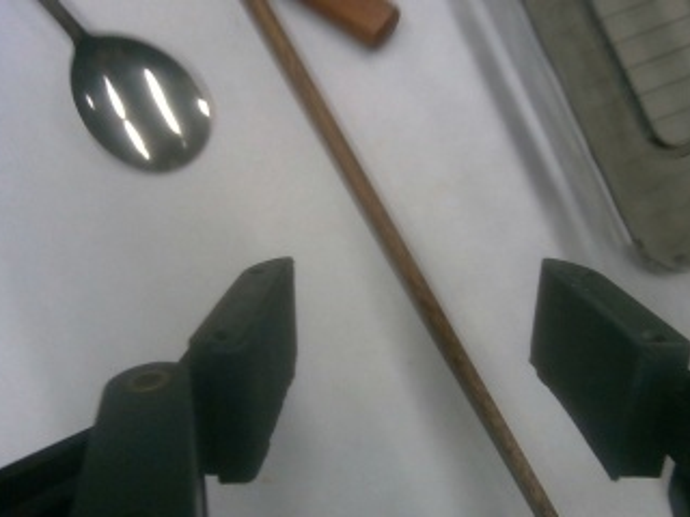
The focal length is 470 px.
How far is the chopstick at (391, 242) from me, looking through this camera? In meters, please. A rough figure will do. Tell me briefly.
Roughly 0.15m.

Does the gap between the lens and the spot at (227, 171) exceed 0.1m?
Yes.

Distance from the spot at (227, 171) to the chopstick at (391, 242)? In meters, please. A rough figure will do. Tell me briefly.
Around 0.06m.

